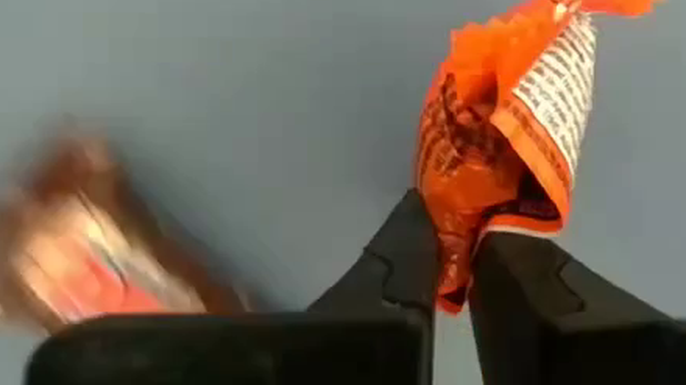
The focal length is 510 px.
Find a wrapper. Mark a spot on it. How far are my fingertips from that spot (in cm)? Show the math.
Where the fingertips would meet: at (458, 206), depth ≈ 10.9 cm
Wrapper: at (505, 111), depth ≈ 7.7 cm
Forward = object depth - fingertip depth = 7.7 - 10.9 = -3.2 cm
Right of the fingertips ≈ 0.4 cm
Down from the fingertips ≈ -2.0 cm
Straight-line distance = √(forward² + right² + down²) = √((-3.2)² + 0.4² + (-2.0)²) = 3.8 cm
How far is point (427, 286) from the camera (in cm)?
6.5
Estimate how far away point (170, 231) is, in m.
0.12
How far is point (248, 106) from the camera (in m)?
0.12
